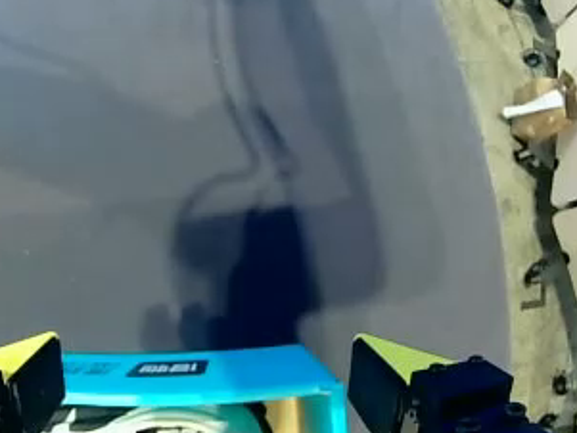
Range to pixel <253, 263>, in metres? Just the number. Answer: 0.368
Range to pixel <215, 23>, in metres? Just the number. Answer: 0.404
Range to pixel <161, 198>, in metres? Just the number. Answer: 0.366
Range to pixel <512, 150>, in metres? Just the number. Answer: 1.300
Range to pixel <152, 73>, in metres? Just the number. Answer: 0.386
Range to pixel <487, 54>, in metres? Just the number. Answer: 1.361
